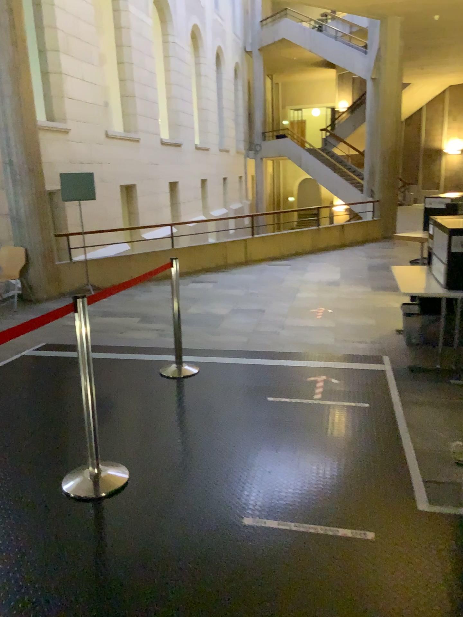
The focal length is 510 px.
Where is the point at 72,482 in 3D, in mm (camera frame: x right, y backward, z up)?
(-800, -2596, -912)

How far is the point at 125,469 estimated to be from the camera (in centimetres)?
282

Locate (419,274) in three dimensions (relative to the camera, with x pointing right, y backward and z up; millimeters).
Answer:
(1761, -4781, 251)

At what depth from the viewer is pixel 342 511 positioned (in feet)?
7.95

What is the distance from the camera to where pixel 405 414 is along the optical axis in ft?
11.8

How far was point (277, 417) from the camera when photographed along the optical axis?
3502 millimetres

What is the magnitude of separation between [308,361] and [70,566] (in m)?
2.98

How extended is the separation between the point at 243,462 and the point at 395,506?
0.84m

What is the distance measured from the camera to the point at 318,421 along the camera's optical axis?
3.41 meters

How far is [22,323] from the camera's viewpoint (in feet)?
7.21

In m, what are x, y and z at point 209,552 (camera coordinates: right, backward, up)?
(-0.09, -2.17, -1.06)

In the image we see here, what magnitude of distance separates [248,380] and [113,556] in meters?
2.23

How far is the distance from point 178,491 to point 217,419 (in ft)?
2.94

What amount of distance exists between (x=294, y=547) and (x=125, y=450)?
1263 mm

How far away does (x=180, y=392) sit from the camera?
401cm

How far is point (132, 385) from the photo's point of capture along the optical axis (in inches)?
166

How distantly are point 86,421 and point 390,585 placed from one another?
1.62 m

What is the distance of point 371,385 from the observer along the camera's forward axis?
13.2 ft
